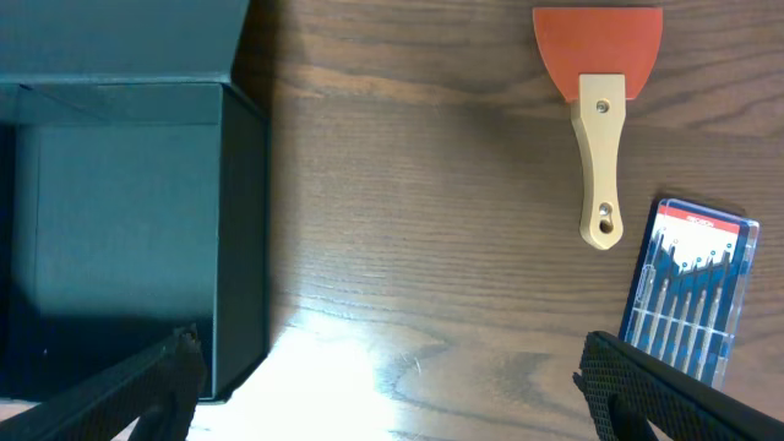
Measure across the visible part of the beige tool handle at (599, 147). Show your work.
Physical size ≈ 12.6 cm
Endpoints: (599, 75), (599, 248)
Size in the image = 248 - 75 = 173 px
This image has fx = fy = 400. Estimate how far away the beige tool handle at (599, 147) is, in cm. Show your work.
Distance from the camera = focal length * physical size / size in the image = 400 * 12.6 / 173 = 29.1 cm
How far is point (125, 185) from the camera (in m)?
0.30
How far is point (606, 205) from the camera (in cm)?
28.7
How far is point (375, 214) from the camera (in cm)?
30.2
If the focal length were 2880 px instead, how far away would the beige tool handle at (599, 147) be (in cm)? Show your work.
Distance from the camera = focal length * physical size / size in the image = 2880 * 12.6 / 173 = 209.8 cm
